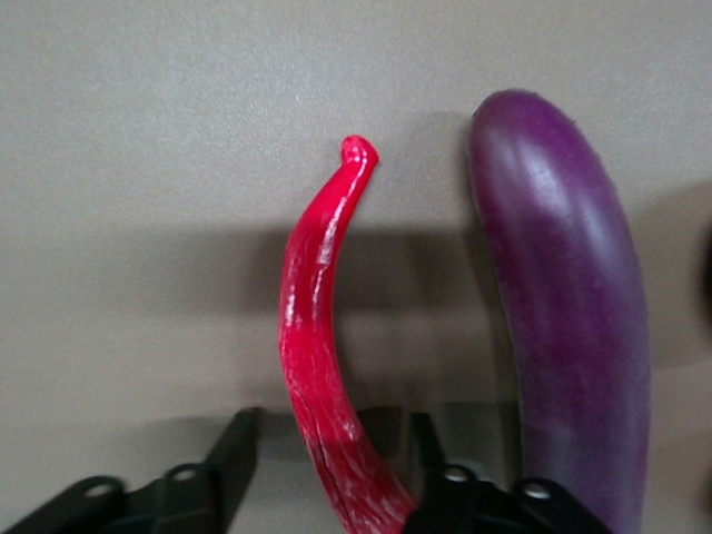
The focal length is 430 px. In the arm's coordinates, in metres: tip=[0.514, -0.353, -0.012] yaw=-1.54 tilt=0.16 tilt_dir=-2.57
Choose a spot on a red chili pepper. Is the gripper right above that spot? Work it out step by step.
Red chili pepper: pixel (372, 503)
Where the gripper would land: (332, 434)
Gap right in the picture ≈ 0.012 m
Gap up in the picture ≈ -0.009 m
Picture right, in the arm's axes = (cos(yaw), sin(yaw)) = (cos(-1.54), sin(-1.54)) = (0.031, -1.000)
Picture up, in the arm's axes = (-sin(yaw), cos(yaw)) = (1.000, 0.031)
Move = gap right × picture right + gap up × picture up = 0.012 × (0.031, -1.000) + (-0.009) × (1.000, 0.031) = (-0.009, -0.012) m
Target = tip + move = (0.514, -0.353) + (-0.009, -0.012) = (0.505, -0.365) m
Distance to move = √((-0.009)² + (-0.012)²) = 0.015 m
Lined up (within 0.02 m)? 0.015 < 0.02, so yes
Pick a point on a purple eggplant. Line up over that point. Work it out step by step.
Purple eggplant: pixel (550, 211)
Where the gripper would land: (332, 434)
Gap right in the picture ≈ 0.059 m
Gap up in the picture ≈ 0.086 m
Picture right, in the arm's axes = (cos(yaw), sin(yaw)) = (cos(-1.54), sin(-1.54)) = (0.031, -1.000)
Picture up, in the arm's axes = (-sin(yaw), cos(yaw)) = (1.000, 0.031)
Move = gap right × picture right + gap up × picture up = 0.059 × (0.031, -1.000) + 0.086 × (1.000, 0.031) = (0.088, -0.056) m
Target = tip + move = (0.514, -0.353) + (0.088, -0.056) = (0.602, -0.409) m
Distance to move = √(0.088² + (-0.056)²) = 0.104 m
Lined up already (within 0.02 m)? 0.104 ≥ 0.02, so no
